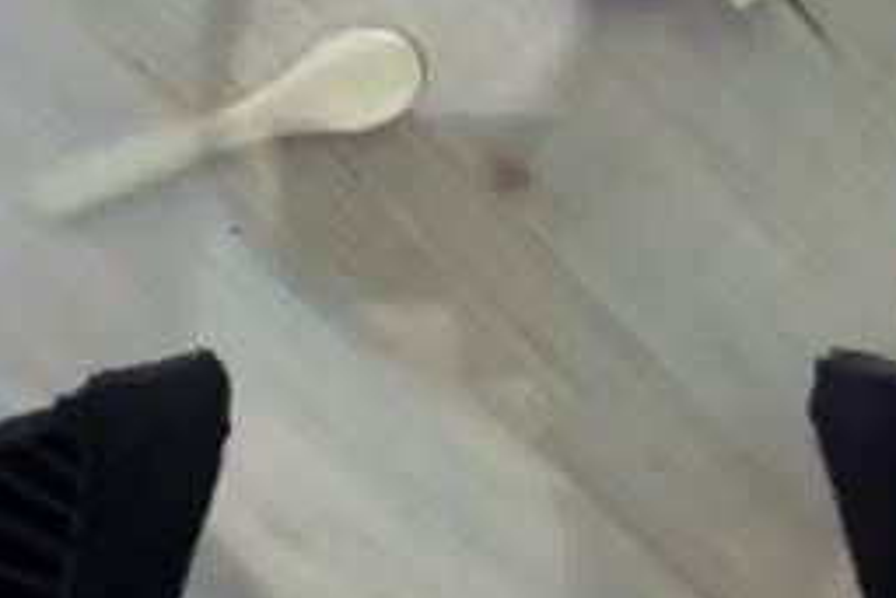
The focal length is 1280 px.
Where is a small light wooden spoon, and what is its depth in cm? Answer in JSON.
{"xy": [344, 89], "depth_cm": 33.0}
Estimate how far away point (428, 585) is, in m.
0.390
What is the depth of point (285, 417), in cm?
37.0
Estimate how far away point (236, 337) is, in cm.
36.1
